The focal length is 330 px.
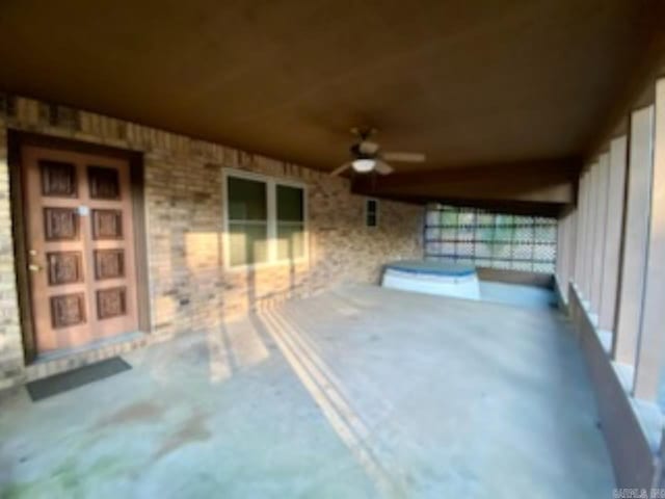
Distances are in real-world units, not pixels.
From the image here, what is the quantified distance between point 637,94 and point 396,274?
6025mm

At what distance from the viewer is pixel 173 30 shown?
1771mm

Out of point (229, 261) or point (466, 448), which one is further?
point (229, 261)

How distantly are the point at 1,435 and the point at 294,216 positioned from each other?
168 inches

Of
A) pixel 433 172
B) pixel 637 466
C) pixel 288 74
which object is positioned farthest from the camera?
pixel 433 172

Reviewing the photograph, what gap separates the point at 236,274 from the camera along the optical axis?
4.58 metres

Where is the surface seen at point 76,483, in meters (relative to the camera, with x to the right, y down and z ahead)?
(-1.31, 1.20, 1.67)

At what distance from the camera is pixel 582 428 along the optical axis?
213cm

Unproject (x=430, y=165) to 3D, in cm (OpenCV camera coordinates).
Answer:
(161, -137, 534)

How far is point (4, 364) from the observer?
8.70 feet

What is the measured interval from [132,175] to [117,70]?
151cm

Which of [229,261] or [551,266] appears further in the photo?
[551,266]

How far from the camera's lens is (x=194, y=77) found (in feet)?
7.66

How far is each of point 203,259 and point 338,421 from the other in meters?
2.74

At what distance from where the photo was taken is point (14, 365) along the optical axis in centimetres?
270

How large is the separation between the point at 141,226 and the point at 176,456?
252 centimetres

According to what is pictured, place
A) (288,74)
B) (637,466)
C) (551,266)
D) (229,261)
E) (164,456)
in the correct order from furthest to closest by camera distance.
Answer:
(551,266), (229,261), (288,74), (164,456), (637,466)

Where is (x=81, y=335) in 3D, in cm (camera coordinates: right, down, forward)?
(-248, 85, 322)

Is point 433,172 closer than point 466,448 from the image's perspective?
No

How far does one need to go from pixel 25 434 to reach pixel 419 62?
3442mm

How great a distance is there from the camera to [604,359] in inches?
92.9

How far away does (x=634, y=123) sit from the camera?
217cm

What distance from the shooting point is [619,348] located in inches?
82.9
